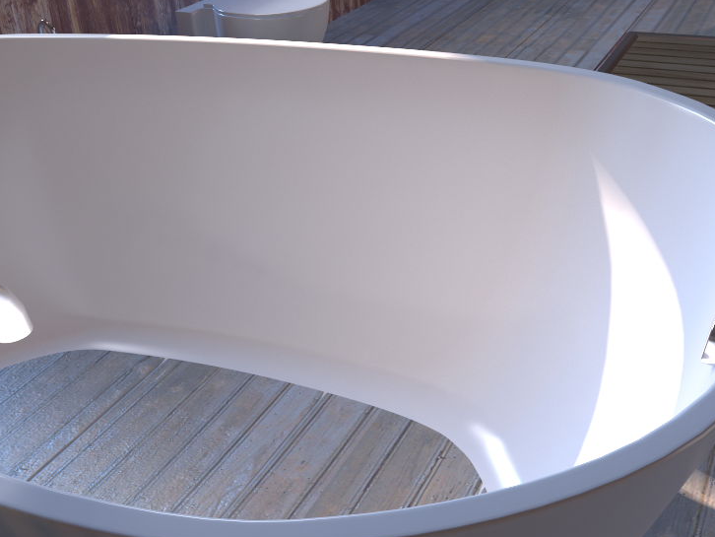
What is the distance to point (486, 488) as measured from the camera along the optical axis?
1553 millimetres

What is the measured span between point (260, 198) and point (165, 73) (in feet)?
1.10

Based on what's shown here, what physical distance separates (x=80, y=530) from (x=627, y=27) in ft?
12.4

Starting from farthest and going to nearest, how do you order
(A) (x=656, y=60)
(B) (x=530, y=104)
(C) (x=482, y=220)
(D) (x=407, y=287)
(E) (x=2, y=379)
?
(A) (x=656, y=60) > (E) (x=2, y=379) > (D) (x=407, y=287) > (C) (x=482, y=220) > (B) (x=530, y=104)

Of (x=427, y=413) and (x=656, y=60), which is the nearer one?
(x=427, y=413)

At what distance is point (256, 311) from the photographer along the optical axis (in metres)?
1.92

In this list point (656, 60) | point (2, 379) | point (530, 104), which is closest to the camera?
point (530, 104)

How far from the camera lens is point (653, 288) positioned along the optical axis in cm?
133

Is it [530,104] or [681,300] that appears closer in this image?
[681,300]

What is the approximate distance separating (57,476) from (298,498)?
469 mm

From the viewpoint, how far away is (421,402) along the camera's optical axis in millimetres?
1740

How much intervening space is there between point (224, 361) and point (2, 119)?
0.75 meters

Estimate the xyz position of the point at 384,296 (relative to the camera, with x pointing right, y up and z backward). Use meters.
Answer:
(0.06, -0.06, -1.78)

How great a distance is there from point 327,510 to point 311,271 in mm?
519

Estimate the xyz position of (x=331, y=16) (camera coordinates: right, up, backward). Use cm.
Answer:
(-13, 127, -436)

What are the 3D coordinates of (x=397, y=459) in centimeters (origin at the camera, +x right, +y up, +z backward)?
(7, -35, -163)

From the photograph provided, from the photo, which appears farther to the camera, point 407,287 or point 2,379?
point 2,379

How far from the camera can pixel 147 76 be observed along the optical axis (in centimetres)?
187

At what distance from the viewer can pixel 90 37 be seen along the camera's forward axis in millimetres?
1885

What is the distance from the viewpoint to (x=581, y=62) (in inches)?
139

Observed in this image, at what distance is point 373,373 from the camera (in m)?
1.80

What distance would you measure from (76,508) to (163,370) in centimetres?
127

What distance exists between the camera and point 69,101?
1944 millimetres
